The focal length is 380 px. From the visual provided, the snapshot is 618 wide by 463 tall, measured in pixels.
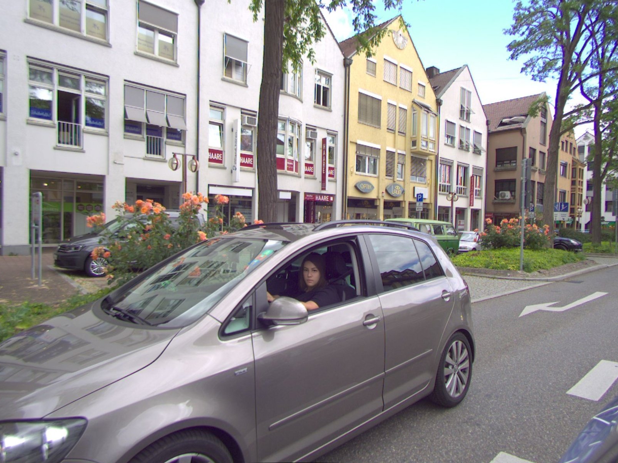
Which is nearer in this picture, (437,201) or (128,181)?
(128,181)

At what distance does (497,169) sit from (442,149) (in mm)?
14138

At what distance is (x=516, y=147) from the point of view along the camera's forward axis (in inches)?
1608

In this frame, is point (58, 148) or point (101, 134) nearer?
point (58, 148)

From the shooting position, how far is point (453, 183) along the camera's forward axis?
3482 cm

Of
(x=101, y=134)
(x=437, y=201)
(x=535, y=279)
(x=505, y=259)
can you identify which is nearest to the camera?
(x=535, y=279)

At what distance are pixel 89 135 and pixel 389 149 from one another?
65.2 ft

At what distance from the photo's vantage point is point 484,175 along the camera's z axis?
3901cm

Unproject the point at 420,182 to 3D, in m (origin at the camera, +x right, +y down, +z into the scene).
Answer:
(8.93, -3.80, 31.11)

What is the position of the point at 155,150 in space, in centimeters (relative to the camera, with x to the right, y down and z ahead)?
(-675, -343, 1662)

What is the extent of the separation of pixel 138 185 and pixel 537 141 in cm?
4019

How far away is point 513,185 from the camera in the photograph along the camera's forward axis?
135 ft

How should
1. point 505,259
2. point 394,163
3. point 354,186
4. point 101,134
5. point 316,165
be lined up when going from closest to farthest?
point 505,259 < point 101,134 < point 316,165 < point 354,186 < point 394,163

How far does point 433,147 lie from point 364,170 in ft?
26.1

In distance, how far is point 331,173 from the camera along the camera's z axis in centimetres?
2423

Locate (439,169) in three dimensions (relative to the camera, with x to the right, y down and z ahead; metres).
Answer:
(10.98, -5.02, 32.66)

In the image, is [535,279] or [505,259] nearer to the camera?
[535,279]

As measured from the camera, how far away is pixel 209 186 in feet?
60.3

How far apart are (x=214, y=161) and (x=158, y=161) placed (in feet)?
9.41

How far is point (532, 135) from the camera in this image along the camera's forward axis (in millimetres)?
40131

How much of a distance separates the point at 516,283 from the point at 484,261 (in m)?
2.77

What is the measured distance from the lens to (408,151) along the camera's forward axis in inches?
1165

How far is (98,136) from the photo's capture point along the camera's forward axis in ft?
48.9
